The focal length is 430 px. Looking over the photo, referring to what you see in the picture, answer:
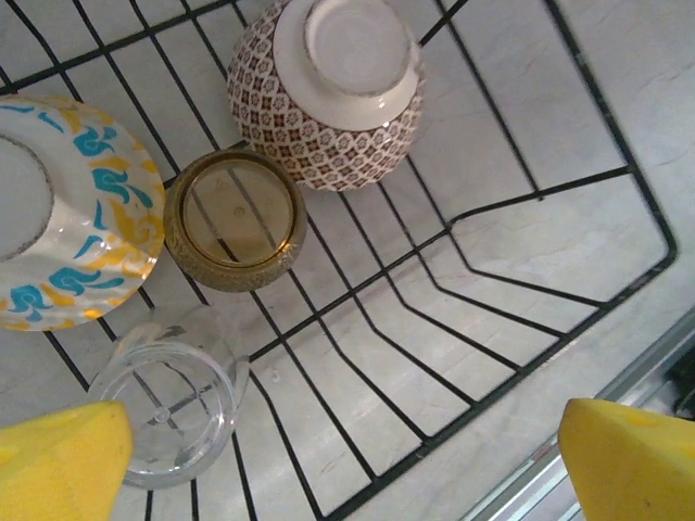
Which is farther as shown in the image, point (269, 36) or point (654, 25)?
point (654, 25)

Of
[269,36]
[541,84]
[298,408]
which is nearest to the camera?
[269,36]

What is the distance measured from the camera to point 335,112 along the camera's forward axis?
202mm

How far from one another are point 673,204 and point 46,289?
17.59 inches

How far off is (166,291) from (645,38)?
0.421 m

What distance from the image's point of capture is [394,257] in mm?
293

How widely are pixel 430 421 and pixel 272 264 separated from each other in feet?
0.626

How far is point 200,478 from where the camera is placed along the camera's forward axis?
10.27 inches

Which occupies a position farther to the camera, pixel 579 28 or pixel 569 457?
pixel 579 28

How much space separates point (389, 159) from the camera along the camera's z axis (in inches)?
9.46

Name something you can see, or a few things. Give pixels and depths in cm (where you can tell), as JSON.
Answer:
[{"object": "amber cup", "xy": [234, 220], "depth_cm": 16.7}, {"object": "upturned brown-patterned bowl", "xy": [326, 92], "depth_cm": 19.7}, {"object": "upturned blue-and-yellow bowl", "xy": [66, 212], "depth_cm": 17.5}, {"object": "clear cup", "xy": [163, 407]}]

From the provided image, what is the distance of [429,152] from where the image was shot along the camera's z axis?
300 millimetres

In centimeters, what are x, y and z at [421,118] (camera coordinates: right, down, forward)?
(5.7, -10.1, 29.9)

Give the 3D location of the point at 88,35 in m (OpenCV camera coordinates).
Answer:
(-0.145, -0.130, 0.241)

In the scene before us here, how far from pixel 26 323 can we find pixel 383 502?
0.241 meters

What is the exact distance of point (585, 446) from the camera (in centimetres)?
8.4

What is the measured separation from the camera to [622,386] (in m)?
0.337

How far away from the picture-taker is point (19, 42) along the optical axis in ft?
0.765
